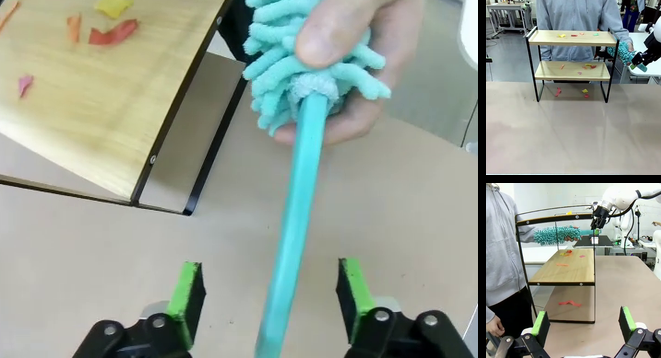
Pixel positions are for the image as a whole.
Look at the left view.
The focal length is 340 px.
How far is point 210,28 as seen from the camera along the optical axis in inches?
9.84

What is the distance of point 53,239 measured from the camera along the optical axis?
0.446 m

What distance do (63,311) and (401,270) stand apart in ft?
1.509

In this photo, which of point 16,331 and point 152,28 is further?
point 16,331

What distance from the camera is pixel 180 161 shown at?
1.358 feet

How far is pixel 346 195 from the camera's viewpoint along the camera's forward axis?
361 millimetres

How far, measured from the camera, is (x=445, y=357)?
7.3 centimetres

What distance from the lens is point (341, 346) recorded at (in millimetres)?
338

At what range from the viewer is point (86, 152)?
26.2 centimetres

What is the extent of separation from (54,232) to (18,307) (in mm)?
166

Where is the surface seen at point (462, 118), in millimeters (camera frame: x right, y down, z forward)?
(906, -241, 1141)

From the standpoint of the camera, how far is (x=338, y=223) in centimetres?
35.9

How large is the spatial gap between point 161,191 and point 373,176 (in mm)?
255

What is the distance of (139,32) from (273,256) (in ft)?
0.889

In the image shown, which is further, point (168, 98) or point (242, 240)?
point (242, 240)

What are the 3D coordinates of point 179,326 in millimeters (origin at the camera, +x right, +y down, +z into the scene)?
(-19, 46, 98)
